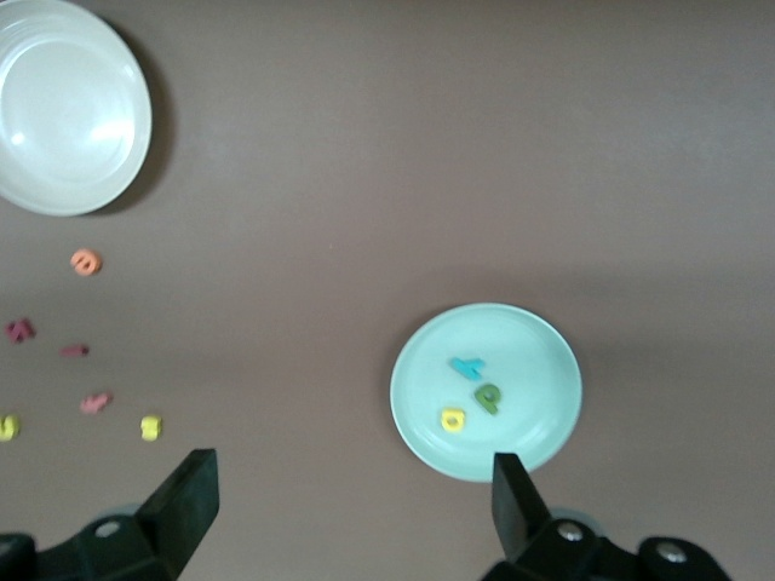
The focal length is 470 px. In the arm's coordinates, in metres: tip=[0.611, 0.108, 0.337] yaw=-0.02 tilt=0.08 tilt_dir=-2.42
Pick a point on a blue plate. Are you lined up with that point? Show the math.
Blue plate: pixel (486, 381)
Spot straight below the gripper: (396, 294)
Error right in the picture ≈ 0.096 m
Error up in the picture ≈ -0.097 m
Picture right, in the arm's axes = (cos(yaw), sin(yaw)) = (cos(-0.02), sin(-0.02)) = (1.000, -0.020)
Picture up, in the arm's axes = (-sin(yaw), cos(yaw)) = (0.020, 1.000)
Move = error right * picture right + error up * picture up = 0.096 * (1.000, -0.020) + (-0.097) * (0.020, 1.000) = (0.094, -0.099) m
New position = tip + move = (0.611, 0.108) + (0.094, -0.099) = (0.705, 0.009) m
Distance to move = sqrt(0.094^2 + (-0.099)^2) = 0.137 m
Lined up (within 0.02 m)? 0.137 >= 0.02, so no
